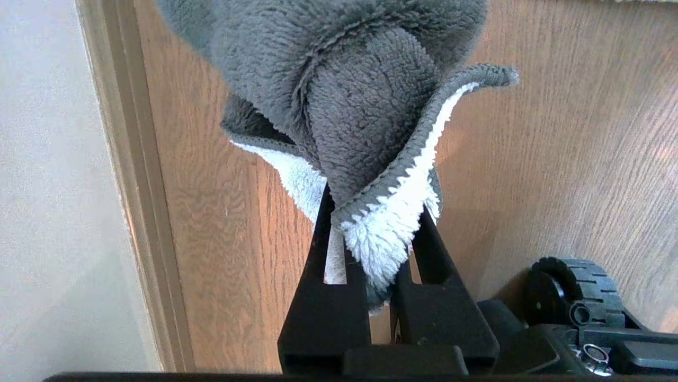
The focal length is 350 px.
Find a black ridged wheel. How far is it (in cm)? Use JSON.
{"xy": [563, 298], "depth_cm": 43.5}
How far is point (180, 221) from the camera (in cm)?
52.0
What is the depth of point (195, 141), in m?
0.467
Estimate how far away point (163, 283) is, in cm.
51.8
